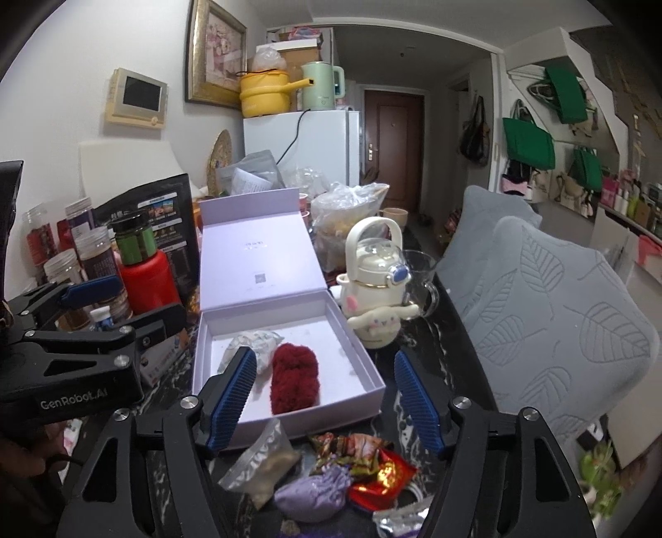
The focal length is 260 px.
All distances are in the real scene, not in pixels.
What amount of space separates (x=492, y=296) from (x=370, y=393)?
14.53 inches

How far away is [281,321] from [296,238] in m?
0.17

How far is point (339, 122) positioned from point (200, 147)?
0.57m

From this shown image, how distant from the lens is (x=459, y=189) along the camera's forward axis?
2.38 meters

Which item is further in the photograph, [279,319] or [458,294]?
[458,294]

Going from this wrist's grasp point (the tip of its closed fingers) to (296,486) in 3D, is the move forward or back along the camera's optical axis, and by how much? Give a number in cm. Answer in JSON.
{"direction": "forward", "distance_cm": 4.2}

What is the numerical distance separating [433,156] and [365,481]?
376.5 centimetres

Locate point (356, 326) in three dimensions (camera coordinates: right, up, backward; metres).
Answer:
(0.040, -0.059, -0.337)

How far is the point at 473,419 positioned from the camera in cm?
6.7

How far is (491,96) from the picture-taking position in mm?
1256

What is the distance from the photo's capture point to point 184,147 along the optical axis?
2.207 ft

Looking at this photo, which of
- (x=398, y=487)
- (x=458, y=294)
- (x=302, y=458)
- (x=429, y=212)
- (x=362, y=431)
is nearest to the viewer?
(x=398, y=487)

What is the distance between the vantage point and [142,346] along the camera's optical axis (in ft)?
0.31

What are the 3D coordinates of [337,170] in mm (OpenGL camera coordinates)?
(49, 484, -1025)

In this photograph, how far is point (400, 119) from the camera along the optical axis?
3.14 m

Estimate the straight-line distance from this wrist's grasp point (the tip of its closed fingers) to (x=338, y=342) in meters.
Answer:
0.29

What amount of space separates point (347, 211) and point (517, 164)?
5.627 ft

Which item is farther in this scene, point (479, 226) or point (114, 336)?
point (479, 226)

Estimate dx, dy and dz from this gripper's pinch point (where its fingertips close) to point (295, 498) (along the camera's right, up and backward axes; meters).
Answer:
(-0.028, -0.151, -0.033)

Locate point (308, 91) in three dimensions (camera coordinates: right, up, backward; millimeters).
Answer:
(-74, 823, -870)

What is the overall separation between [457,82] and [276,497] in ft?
10.77

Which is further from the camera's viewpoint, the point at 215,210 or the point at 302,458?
the point at 215,210

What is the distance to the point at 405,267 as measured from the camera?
1.056ft

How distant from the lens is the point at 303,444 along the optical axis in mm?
256

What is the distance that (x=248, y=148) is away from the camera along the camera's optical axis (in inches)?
38.87

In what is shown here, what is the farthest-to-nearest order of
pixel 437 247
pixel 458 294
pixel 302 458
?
pixel 437 247 → pixel 458 294 → pixel 302 458

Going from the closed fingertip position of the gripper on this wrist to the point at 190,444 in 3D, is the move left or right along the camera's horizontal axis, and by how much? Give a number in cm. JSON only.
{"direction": "left", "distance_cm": 4.2}
